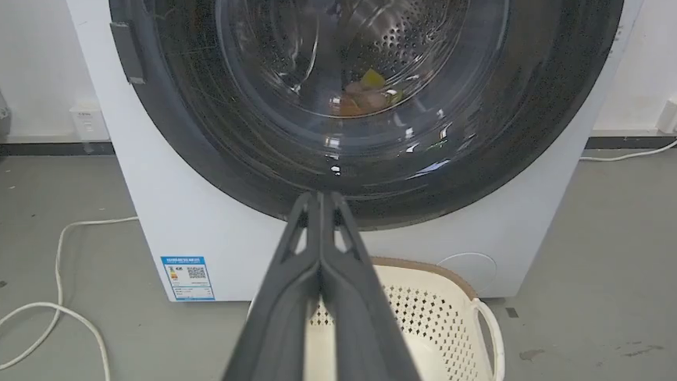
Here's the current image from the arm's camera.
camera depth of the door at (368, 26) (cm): 43.6
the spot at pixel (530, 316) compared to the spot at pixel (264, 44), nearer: spot at pixel (264, 44)
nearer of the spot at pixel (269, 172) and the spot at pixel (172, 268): spot at pixel (269, 172)
